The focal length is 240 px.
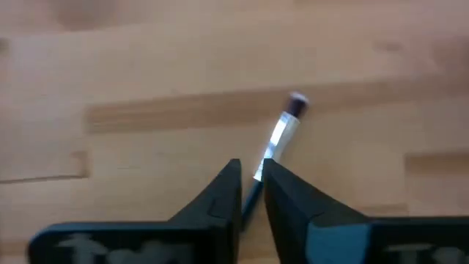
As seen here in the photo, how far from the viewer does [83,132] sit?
0.142 metres

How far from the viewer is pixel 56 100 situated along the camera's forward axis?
0.466 feet

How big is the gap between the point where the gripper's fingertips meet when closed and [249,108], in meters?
0.042

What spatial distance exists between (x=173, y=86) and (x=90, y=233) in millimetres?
113

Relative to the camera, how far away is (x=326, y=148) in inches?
5.33

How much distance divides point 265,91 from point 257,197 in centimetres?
6.1

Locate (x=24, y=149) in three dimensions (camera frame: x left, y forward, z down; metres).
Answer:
(0.127, 0.144, 0.012)

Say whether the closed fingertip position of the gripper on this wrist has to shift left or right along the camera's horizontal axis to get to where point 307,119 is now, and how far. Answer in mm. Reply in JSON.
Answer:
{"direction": "right", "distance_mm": 32}

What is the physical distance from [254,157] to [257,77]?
0.046 m

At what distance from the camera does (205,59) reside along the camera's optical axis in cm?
13.7

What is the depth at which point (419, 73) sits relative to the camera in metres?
0.131

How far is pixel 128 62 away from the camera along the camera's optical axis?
13.9 centimetres

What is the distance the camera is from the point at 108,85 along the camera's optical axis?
0.140 metres

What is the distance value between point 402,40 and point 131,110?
159mm

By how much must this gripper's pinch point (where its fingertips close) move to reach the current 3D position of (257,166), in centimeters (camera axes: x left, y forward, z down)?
(-0.4, 2.9, 0.3)

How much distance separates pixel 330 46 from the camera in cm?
13.3

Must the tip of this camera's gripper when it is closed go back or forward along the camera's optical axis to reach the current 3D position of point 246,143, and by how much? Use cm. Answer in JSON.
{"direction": "forward", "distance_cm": 2.8}

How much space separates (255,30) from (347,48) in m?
0.052

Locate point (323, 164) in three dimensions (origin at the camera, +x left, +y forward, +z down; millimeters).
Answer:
(-52, 136, 20)

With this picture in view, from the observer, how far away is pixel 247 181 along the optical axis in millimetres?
139

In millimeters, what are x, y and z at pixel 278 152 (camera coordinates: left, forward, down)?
(-26, 137, 13)

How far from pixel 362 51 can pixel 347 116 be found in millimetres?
37
